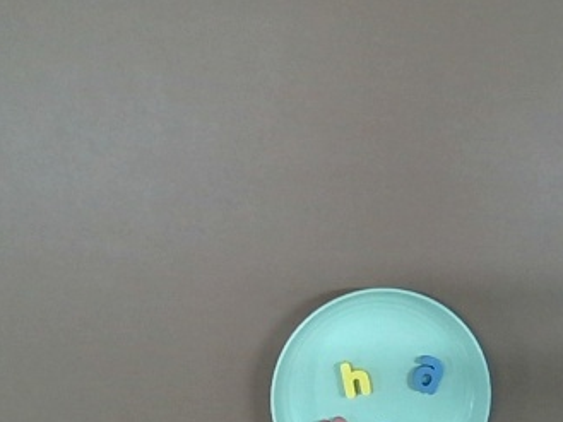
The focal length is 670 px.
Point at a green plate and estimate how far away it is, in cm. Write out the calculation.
Position in the image: (389, 334)
Edges: (271, 397), (490, 397)
Apparent size = 490 - 271 = 219 px
True size ≈ 19.9 cm
Depth = focal length * true size / apparent size = 670 * 19.9 / 219 = 60.9 cm
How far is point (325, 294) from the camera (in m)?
0.614
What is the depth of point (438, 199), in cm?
61.8
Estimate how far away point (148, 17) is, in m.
0.591
